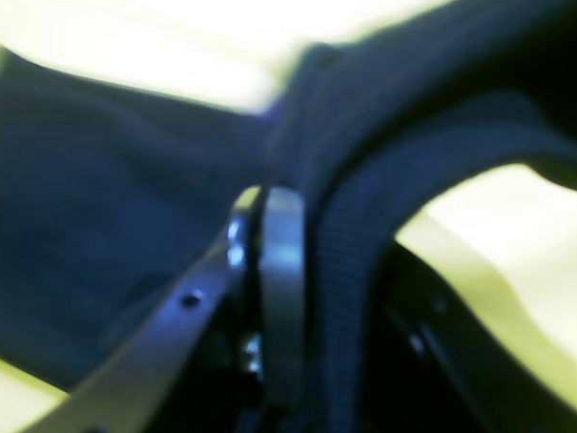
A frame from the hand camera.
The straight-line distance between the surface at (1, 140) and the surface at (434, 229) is 27.1 centimetres.
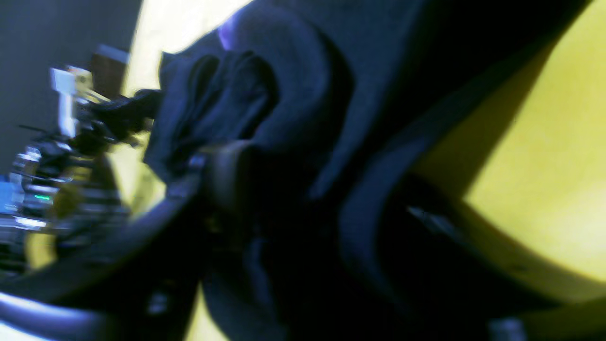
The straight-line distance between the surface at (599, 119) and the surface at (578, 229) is 3.0 centimetres.
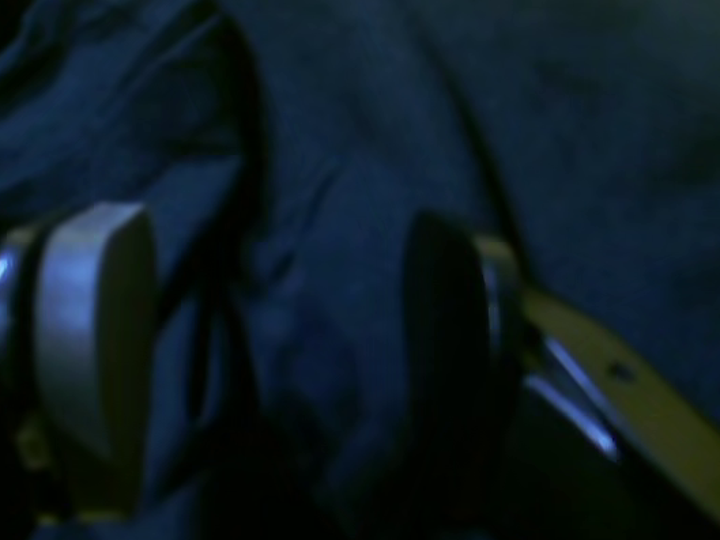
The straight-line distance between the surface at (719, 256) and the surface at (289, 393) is 7.4 centimetres.
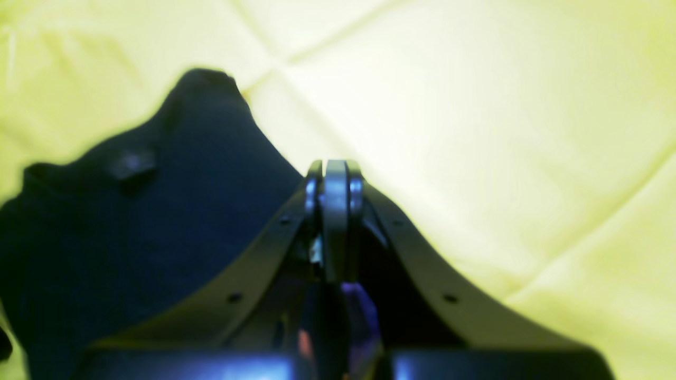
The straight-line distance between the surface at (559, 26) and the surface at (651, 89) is 7.4 centimetres.
